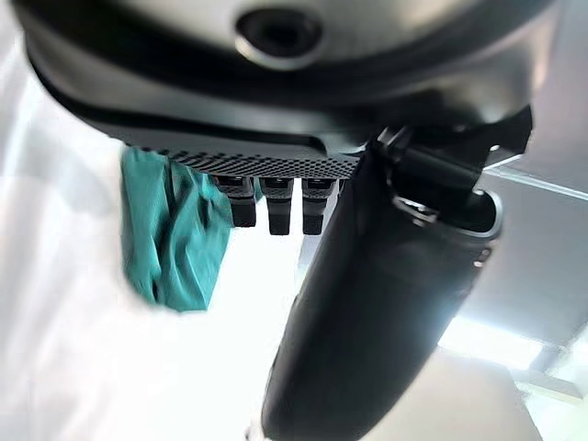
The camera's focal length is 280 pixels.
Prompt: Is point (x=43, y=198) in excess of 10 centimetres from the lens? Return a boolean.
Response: true

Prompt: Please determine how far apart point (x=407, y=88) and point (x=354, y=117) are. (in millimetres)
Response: 12 millimetres

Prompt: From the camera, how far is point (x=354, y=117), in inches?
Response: 2.4 inches

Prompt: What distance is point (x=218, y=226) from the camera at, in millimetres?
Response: 412 millimetres

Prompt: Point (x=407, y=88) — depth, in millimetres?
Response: 54 millimetres

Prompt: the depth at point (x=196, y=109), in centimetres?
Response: 5.9 centimetres

